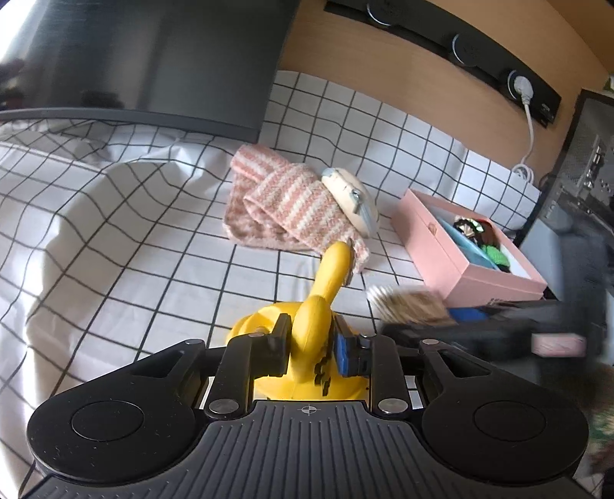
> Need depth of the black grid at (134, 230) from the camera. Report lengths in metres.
0.257
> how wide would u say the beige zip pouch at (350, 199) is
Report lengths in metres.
0.036
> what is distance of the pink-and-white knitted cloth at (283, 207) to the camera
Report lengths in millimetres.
321
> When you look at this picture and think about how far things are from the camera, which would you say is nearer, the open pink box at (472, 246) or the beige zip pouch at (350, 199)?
beige zip pouch
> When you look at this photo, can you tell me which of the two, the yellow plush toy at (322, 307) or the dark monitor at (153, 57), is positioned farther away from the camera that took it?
dark monitor
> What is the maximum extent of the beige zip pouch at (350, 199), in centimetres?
9.1
